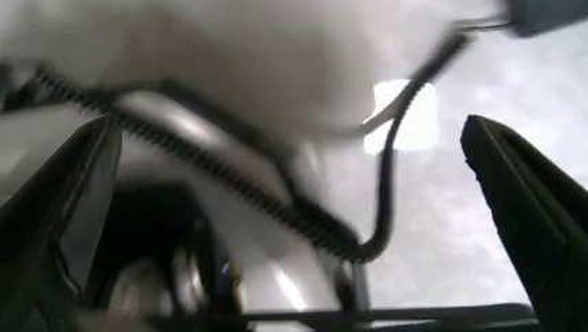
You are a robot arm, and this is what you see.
Input: What's the z-distance of the point at (x=426, y=278) from the camera? Roughly is fine. Tell me briefly.
Output: Looks like 30 inches.
Input: Can you measure the point at (x=426, y=278) to the point at (x=329, y=45)? Roughly is fine. Tell me briefly.
Output: They're about 16 inches apart.
Input: please estimate depth for the point at (x=294, y=241)
Roughly is fine. Tell me briefly.
Output: I'd say 19 inches.
Input: Give the depth of the point at (x=426, y=59) relative to the camera. Roughly is fine. Tell me briefly.
Output: The camera is 24 inches from the point at (x=426, y=59).
Input: What's the 3D distance the point at (x=199, y=203) to the point at (x=294, y=241)? Roughly is fine. Tell me briefly.
Output: ~4 inches
Input: what's the real distance the point at (x=322, y=229) to the point at (x=369, y=170)
Roughly is fine. Tell me briefly.
Output: Roughly 8 inches.
Input: So is the point at (x=322, y=229) further from the camera than 8 inches, would you say? Write 1 for yes and 0 for no.
Output: 1
